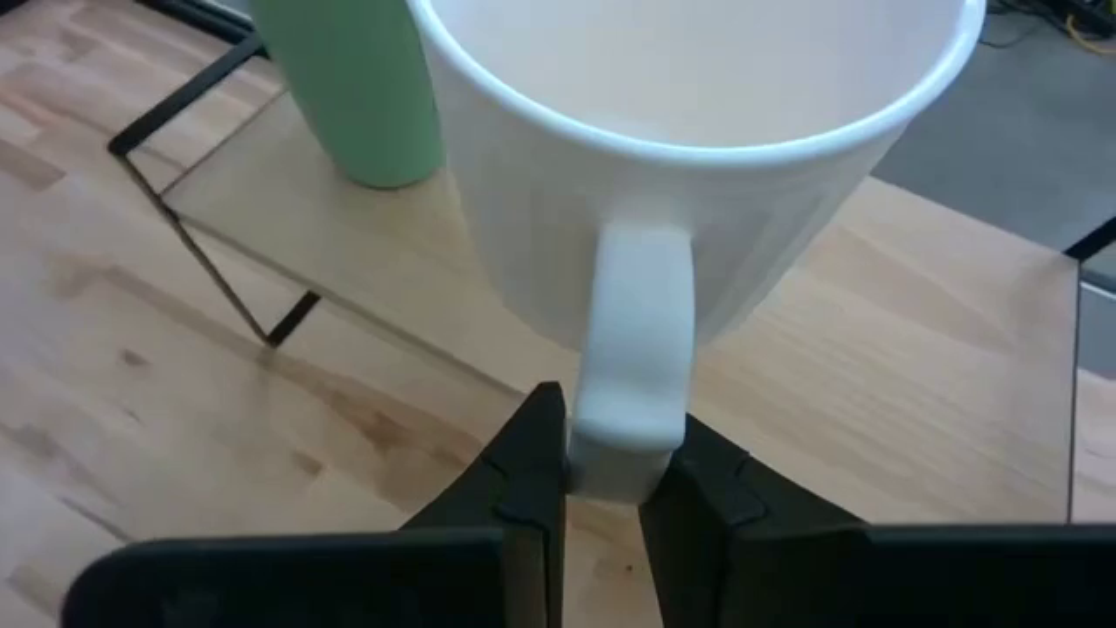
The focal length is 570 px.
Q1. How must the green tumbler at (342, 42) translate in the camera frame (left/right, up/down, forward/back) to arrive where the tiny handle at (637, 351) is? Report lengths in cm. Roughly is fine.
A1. 8 cm right, 10 cm down and 12 cm back

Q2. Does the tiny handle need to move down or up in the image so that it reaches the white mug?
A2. up

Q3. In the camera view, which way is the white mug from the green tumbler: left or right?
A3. right

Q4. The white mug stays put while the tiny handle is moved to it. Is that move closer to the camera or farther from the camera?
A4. farther

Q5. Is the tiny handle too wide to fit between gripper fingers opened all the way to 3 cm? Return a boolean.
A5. false

